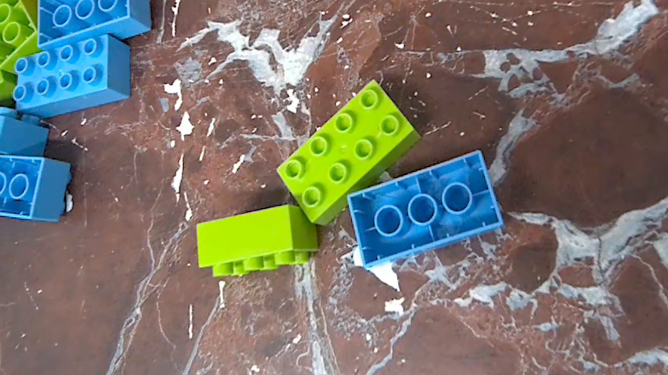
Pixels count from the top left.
Which way must the green lego seen at (268, 239) move to reach the blue brick seen at (435, 208), left or right?
(1) right
(2) left
Answer: 1
Looking at the gripper camera image, is the green brick seen at (365, 138) narrower than 2.2 inches?
(1) No
(2) Yes
Answer: 2
To head to the green brick seen at (365, 138), should the green lego seen at (268, 239) move down or up in the image?
(1) down
(2) up
Answer: 2
Determine whether the blue brick seen at (435, 208) is down or up from the green brick seen at (365, 138) in the image.
(1) down
(2) up
Answer: 1
